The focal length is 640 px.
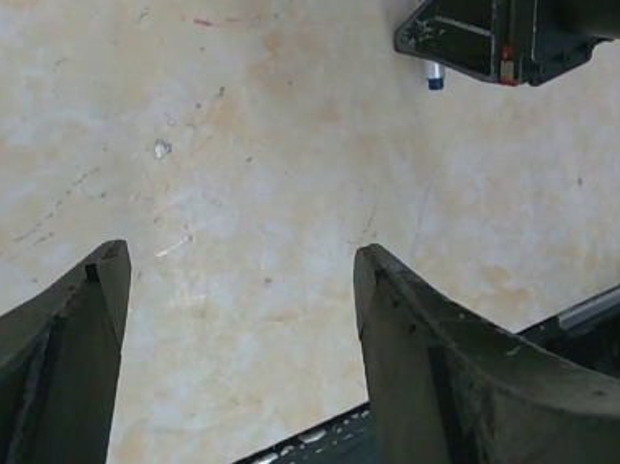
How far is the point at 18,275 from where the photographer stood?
10.55 inches

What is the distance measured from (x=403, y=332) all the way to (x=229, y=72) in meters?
0.236

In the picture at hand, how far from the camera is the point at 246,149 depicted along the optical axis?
0.325 meters

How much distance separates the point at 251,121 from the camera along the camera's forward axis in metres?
0.326

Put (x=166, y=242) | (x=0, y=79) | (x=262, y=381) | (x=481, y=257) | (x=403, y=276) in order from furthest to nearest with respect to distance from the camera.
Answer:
(x=481, y=257) > (x=262, y=381) > (x=166, y=242) > (x=0, y=79) > (x=403, y=276)

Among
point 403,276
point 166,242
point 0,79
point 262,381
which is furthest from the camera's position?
point 262,381

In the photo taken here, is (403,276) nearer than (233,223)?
Yes

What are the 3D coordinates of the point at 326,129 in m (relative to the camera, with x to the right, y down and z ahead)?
(0.008, -0.057, 0.352)

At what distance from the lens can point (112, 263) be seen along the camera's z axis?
12.8 cm

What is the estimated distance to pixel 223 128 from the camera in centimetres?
31.7

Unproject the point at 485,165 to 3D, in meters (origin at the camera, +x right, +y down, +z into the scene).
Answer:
(0.111, -0.043, 0.422)

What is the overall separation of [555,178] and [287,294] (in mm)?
226

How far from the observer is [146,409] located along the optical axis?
305 millimetres

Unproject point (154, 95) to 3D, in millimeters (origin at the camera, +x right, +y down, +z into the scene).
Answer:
(-74, -65, 296)

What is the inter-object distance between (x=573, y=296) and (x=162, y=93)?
331mm

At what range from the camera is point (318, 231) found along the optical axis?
1.160 ft

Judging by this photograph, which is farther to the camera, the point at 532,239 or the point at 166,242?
the point at 532,239

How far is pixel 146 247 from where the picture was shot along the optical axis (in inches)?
11.77

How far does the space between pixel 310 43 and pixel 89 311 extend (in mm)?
264

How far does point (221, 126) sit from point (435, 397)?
0.246 meters

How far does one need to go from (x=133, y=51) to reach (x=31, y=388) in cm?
23.7

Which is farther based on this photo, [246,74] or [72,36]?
[246,74]

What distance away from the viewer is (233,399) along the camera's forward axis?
0.331 meters
